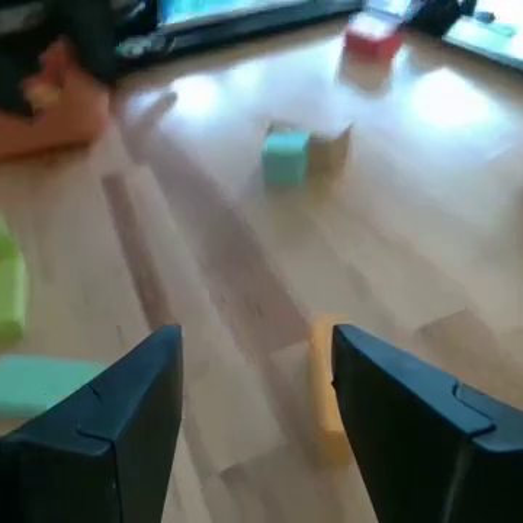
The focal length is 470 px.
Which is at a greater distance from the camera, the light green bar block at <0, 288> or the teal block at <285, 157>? The teal block.
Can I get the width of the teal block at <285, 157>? 3.2 centimetres.
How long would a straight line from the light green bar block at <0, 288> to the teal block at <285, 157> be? 21.6 centimetres.
